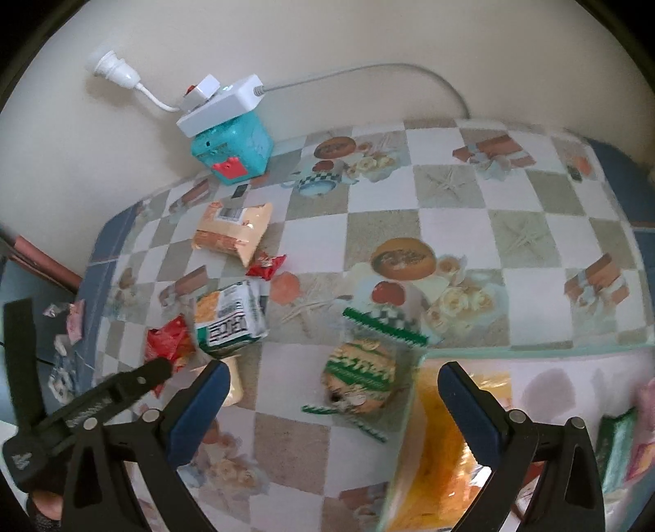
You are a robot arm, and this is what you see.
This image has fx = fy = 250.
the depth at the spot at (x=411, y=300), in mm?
approximately 184 millimetres

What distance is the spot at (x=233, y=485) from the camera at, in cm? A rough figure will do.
approximately 16 centimetres

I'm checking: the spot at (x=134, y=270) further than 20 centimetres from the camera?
yes

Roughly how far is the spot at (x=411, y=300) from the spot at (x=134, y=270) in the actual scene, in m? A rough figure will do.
approximately 0.41 metres

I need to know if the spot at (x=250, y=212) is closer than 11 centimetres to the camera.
no

